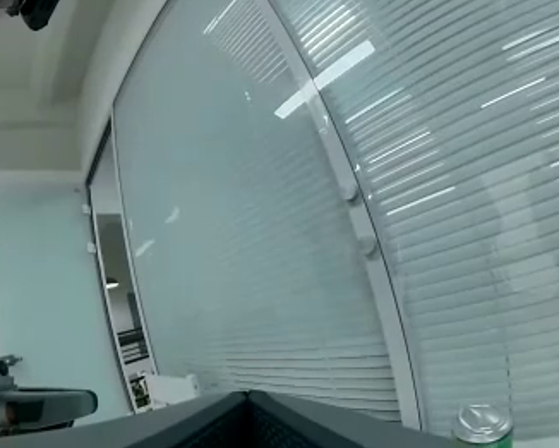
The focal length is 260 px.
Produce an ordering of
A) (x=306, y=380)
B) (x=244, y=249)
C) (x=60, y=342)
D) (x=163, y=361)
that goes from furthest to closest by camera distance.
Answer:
(x=60, y=342) > (x=163, y=361) > (x=244, y=249) > (x=306, y=380)

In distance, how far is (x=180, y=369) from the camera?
88.6cm

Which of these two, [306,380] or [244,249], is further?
[244,249]

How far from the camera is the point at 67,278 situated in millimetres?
1595

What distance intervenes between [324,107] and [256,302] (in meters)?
0.468

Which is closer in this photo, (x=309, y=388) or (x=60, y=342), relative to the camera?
(x=309, y=388)

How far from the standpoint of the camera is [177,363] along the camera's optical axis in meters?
0.901

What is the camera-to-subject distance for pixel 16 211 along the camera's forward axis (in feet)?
4.755

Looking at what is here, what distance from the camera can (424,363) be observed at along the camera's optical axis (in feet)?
1.232

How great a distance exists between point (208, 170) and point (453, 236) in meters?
0.634

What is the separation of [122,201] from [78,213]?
3.548ft

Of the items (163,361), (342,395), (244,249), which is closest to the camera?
(342,395)

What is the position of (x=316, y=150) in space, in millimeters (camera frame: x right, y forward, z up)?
(75, 522, 150)

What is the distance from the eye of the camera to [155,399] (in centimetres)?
81.9

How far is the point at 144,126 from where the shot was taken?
3.465ft

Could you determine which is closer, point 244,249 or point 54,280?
point 244,249

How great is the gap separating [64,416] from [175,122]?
0.938m

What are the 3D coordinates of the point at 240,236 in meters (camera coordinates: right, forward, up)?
(-0.099, 0.659, -0.030)

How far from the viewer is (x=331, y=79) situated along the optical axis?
0.494 m

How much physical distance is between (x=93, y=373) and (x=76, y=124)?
2.373 meters

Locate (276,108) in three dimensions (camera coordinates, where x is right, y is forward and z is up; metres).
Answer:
(-0.003, 0.583, 0.266)

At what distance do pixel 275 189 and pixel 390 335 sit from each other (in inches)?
15.00

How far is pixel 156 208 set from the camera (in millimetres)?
970
